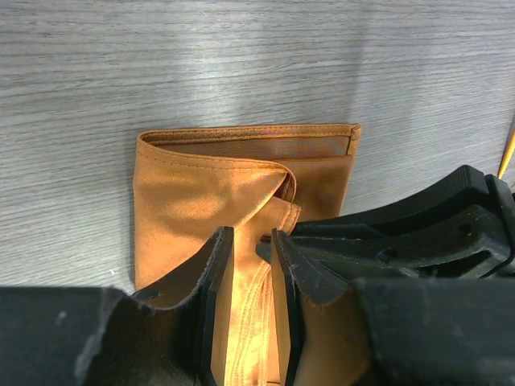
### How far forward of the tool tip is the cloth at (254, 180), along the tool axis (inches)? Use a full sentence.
The along-axis distance from the fingertips to the cloth at (254, 180) works out to 1.1 in.

